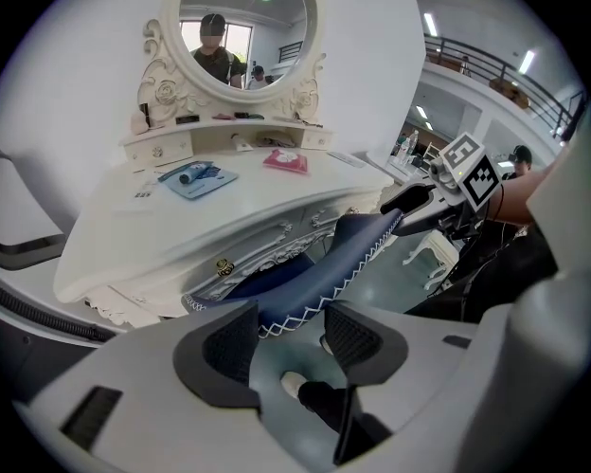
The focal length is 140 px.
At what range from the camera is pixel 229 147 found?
1.258 feet

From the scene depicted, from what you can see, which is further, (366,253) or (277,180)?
(277,180)

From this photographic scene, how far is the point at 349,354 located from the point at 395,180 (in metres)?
0.83

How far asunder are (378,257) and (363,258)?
1413 millimetres

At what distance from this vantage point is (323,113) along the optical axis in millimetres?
558

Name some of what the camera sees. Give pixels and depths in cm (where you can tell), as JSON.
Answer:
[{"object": "stool", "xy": [313, 277]}, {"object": "blue packet", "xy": [199, 175], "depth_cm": 23.4}, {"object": "white bench", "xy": [179, 228], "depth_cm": 15.9}, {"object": "red packet", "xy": [286, 159], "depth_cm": 32.4}, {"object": "oval mirror", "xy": [245, 29]}]

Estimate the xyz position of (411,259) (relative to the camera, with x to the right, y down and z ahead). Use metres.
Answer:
(1.149, 0.228, 1.191)

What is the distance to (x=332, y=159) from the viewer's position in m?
0.49

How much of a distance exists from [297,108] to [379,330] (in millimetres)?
702

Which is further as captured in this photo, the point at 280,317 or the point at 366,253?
the point at 366,253

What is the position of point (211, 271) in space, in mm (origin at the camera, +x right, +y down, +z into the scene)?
(-148, 63, 227)

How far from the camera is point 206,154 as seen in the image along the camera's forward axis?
1.078 ft

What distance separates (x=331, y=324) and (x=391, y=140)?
185.2cm

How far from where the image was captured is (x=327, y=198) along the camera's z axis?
305 mm

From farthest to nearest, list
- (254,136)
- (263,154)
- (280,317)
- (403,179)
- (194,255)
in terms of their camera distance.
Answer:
1. (403,179)
2. (254,136)
3. (263,154)
4. (194,255)
5. (280,317)

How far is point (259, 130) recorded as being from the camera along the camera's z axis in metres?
0.44

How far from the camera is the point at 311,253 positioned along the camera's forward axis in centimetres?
114.5

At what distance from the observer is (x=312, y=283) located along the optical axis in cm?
9.9
